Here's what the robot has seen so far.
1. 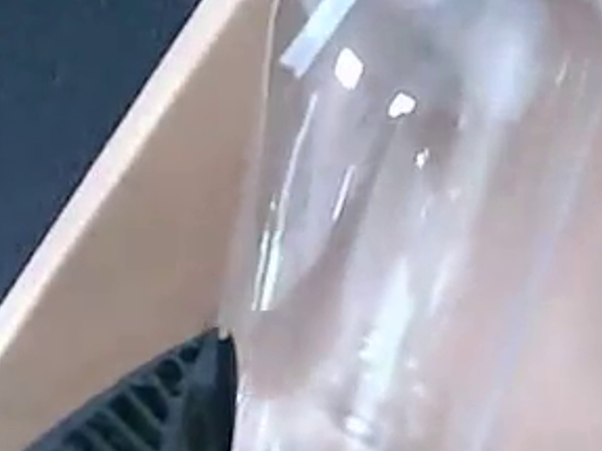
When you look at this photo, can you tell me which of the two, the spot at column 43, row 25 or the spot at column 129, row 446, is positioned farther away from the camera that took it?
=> spot at column 43, row 25
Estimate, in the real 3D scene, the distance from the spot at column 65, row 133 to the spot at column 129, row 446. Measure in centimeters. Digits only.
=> 13.5
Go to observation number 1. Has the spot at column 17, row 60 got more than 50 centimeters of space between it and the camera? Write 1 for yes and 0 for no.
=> 0
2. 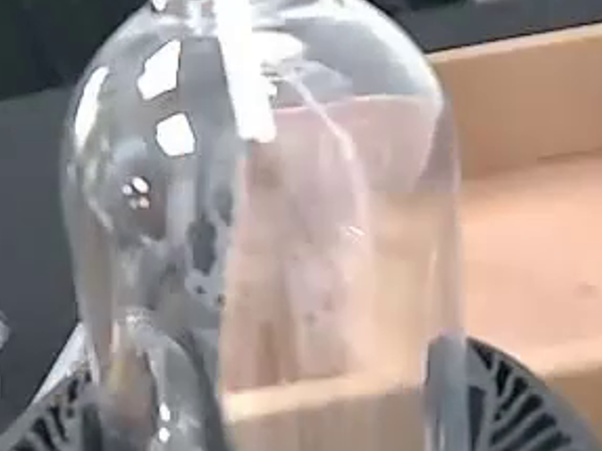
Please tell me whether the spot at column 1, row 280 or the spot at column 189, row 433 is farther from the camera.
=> spot at column 1, row 280
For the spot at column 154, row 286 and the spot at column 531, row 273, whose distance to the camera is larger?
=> spot at column 531, row 273
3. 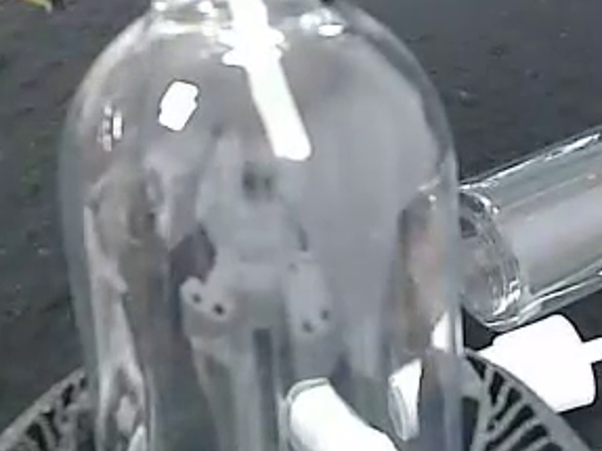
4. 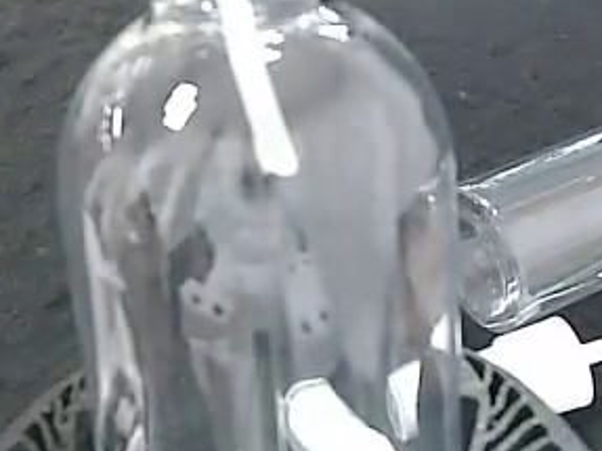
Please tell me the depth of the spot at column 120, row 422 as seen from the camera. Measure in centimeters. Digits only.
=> 14.0
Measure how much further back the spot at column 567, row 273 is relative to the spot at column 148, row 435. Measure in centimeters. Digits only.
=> 11.2
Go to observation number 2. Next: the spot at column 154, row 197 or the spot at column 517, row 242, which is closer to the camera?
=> spot at column 154, row 197
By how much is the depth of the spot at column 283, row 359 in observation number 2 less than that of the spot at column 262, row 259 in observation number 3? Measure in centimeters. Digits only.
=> 2.3
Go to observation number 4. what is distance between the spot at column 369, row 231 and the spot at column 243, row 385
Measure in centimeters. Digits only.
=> 2.8
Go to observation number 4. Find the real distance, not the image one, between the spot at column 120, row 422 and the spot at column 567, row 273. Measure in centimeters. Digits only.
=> 14.8
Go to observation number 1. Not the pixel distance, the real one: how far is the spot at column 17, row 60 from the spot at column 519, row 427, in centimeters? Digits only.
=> 15.0
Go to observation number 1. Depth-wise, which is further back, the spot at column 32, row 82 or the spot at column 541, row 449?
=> spot at column 32, row 82
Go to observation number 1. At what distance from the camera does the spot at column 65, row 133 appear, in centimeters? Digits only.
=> 22.8
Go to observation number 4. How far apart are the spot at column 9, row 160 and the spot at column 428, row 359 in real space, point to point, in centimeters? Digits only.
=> 22.1
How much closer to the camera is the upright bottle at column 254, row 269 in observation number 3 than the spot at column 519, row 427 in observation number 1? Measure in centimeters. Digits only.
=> 4.0
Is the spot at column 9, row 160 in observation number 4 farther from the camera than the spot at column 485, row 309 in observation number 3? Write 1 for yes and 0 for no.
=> 1
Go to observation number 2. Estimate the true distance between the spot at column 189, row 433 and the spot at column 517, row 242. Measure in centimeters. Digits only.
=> 23.9
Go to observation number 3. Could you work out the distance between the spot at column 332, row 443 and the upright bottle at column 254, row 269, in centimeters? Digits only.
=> 2.7
